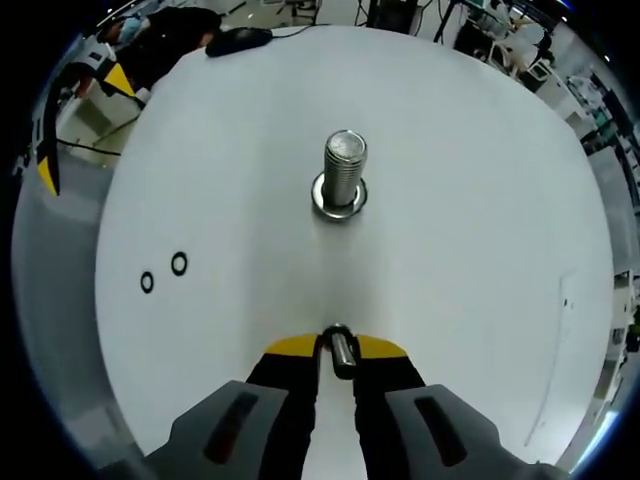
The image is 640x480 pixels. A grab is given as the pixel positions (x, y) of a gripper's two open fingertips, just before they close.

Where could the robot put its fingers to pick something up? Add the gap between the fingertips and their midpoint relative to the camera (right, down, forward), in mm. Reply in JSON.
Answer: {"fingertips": [[305, 172], [378, 185]], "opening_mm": 41, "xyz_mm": [8, -36, 111]}

